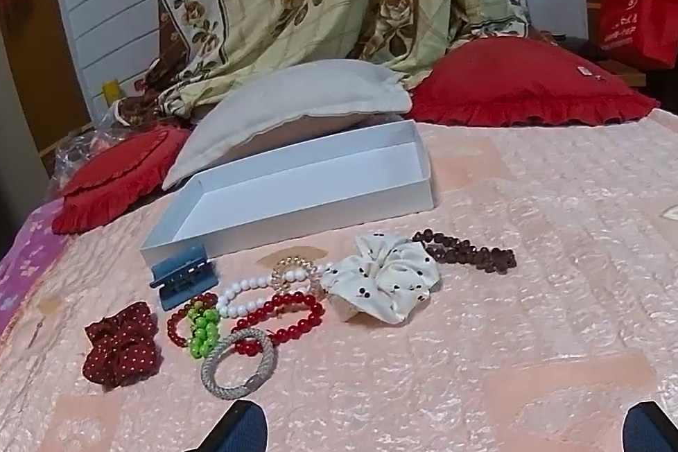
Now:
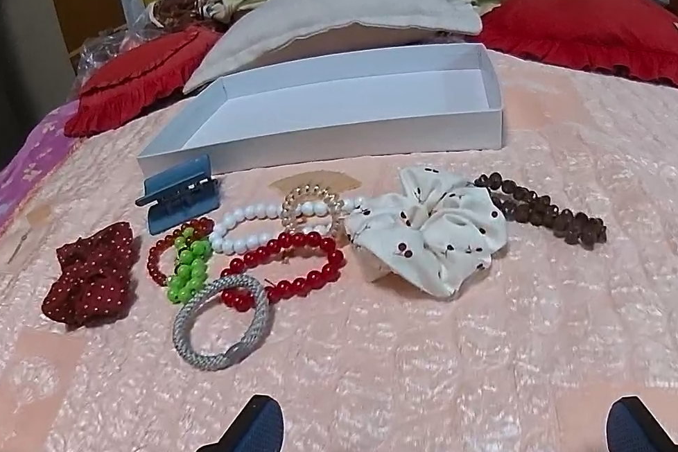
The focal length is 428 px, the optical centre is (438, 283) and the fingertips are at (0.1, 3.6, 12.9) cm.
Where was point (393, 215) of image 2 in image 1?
[354, 271]
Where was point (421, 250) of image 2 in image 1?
[376, 292]
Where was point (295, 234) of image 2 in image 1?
[284, 295]
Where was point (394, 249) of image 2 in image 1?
[356, 293]
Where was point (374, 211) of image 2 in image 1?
[339, 270]
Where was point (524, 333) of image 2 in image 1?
[457, 339]
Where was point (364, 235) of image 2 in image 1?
[334, 287]
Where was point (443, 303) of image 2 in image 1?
[397, 328]
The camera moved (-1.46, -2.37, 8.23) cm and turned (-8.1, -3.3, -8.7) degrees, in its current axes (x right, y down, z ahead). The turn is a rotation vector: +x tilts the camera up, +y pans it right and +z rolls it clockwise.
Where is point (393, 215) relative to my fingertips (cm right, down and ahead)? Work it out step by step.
In image 1: (354, 271)
Lens distortion: small
Without the rotation = (354, 271) rotated by (8.1, 3.3, 8.7) degrees = (386, 200)
Shift in y = 200 - 215 = -15 px
Pixels from centre = 200 - 283 = -83 px
Depth = (focal length * move down - pixels from centre * move ahead) / shift = (428 * (-2.37) - (-83) * 8.23) / (-15) = (-1014.36 - (-683.09)) / (-15) = -331.27 / (-15) = 22.1 cm
Right of the camera = (x - centre x) * depth / focal length = (393 - 438) * 22.1 / 428 = -2.3 cm
Down from the camera = (y - centre y) * depth / focal length = (215 - 283) * 22.1 / 428 = -3.5 cm
Offset = (right, down, depth) - fingertips = (-2.3, -3.5, 22.1) - (0.1, 3.6, 12.9) = (-2.4, -7.1, 9.2) cm
Between the fingers? no
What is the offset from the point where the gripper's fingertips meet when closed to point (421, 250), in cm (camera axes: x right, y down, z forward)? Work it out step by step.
In image 1: (376, 292)
Lens distortion: small
Without the rotation = (376, 292) rotated by (8.1, 3.3, 8.7) degrees = (404, 224)
Shift in y = 224 - 250 = -26 px
Pixels from centre = 224 - 283 = -59 px
Depth = (focal length * move down - pixels from centre * move ahead) / shift = (428 * (-2.37) - (-59) * 8.23) / (-26) = (-1014.36 - (-485.57)) / (-26) = -528.79 / (-26) = 20.3 cm
Right of the camera = (x - centre x) * depth / focal length = (421 - 438) * 20.3 / 428 = -0.8 cm
Down from the camera = (y - centre y) * depth / focal length = (250 - 283) * 20.3 / 428 = -1.6 cm
Offset = (right, down, depth) - fingertips = (-0.8, -1.6, 20.3) - (0.1, 3.6, 12.9) = (-0.9, -5.2, 7.4) cm
Between the fingers? no
